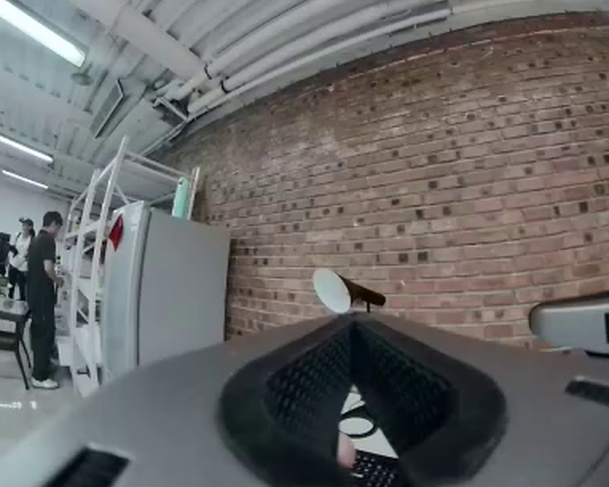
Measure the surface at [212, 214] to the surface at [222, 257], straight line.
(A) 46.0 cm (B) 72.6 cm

(A)

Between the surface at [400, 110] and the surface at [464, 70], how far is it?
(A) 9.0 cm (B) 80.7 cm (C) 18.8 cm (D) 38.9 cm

(D)

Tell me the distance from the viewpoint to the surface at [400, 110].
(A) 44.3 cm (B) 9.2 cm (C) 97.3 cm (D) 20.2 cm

(C)

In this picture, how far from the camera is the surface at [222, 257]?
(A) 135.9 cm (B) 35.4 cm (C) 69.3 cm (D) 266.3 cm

(A)

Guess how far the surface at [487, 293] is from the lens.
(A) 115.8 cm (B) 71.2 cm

(B)

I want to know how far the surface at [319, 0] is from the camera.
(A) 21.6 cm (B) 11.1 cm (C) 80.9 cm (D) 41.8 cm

(C)

